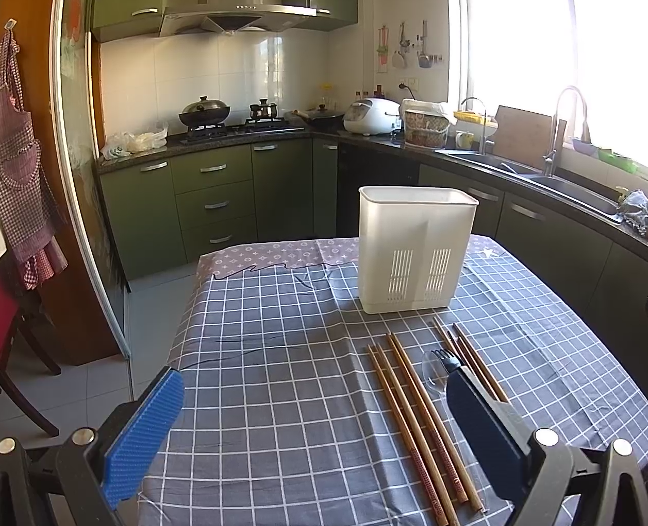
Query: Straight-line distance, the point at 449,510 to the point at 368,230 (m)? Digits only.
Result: 0.30
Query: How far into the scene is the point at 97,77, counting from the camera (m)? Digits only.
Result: 1.36
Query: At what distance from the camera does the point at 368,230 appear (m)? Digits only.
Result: 0.36
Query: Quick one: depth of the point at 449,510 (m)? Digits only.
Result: 0.18
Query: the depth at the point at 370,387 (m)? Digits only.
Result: 0.31
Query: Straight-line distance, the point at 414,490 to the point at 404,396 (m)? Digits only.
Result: 0.10
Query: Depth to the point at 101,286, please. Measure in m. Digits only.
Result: 1.05
